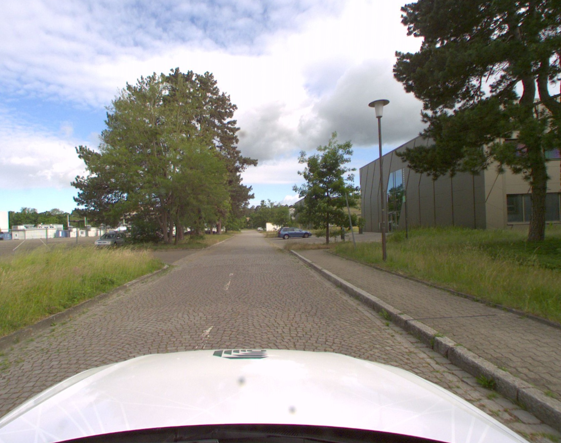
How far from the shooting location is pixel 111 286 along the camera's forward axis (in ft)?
27.1

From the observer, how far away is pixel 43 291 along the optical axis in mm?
6413

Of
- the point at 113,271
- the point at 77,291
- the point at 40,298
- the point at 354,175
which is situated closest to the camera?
the point at 40,298

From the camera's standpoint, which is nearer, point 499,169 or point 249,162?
point 499,169

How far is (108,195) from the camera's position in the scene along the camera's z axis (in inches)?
1278

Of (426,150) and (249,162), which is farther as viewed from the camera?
(249,162)

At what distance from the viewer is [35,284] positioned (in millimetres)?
6415

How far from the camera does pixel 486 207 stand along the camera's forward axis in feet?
86.8

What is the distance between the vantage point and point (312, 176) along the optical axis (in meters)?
23.5

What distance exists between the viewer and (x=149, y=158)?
24980 millimetres

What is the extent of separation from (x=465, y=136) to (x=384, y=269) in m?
5.55

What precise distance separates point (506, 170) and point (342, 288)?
20.6 feet

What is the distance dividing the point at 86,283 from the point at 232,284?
12.3 ft

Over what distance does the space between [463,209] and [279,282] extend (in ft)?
81.6

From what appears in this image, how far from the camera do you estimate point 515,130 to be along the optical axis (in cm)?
1075

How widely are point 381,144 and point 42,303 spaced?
35.0 feet

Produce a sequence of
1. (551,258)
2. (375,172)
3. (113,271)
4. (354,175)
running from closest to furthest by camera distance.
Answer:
(113,271) < (551,258) < (354,175) < (375,172)

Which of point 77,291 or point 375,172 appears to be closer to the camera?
point 77,291

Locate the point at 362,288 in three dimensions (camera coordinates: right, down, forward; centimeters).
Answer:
(180, 152, 775)

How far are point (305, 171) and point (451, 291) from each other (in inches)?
735

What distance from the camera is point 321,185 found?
22.4 m

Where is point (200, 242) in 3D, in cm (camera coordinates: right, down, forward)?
(-742, 188, 2881)

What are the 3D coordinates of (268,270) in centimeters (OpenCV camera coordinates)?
(-50, 176, 1188)
